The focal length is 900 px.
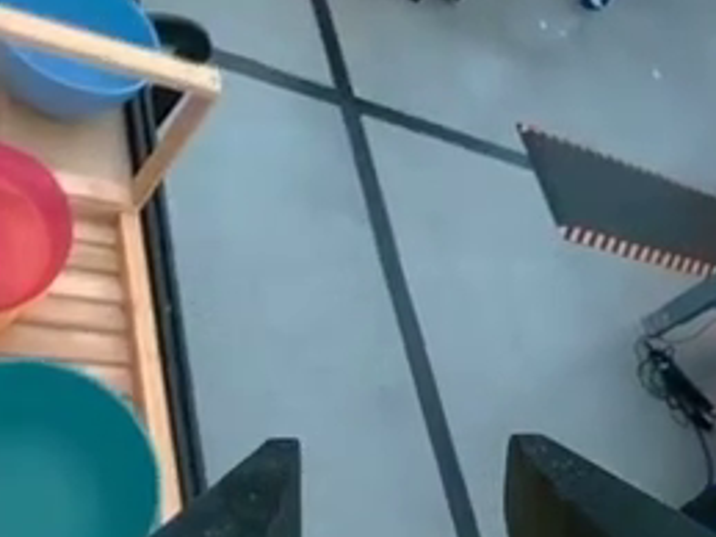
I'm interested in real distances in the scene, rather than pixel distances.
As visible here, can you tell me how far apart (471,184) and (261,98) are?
2.424 ft

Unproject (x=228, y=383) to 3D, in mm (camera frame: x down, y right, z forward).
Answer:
(235, -267, 1797)

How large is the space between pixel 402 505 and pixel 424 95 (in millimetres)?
1458

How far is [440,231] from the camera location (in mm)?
2537

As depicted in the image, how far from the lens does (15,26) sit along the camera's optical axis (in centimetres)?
54.1

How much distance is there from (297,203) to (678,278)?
165.0 centimetres

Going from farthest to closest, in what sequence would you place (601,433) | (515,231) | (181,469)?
(515,231), (601,433), (181,469)

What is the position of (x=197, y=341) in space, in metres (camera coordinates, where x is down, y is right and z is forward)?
(0.151, -0.330, 1.806)

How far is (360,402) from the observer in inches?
78.35

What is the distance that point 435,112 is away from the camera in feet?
9.40

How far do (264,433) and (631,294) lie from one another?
1642 mm

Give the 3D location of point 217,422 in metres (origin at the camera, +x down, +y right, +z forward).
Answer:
(0.302, -0.279, 1.726)

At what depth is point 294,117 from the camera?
7.958 ft

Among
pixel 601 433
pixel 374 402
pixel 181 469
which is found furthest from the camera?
pixel 601 433

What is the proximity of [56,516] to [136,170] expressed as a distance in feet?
1.12

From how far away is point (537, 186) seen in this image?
2.99 metres

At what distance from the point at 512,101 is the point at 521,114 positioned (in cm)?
6.4

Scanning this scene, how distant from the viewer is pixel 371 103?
2.68m

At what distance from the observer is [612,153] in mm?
3465

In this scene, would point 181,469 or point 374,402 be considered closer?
point 181,469

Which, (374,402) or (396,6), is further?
(396,6)

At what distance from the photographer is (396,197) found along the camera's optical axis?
249.3cm
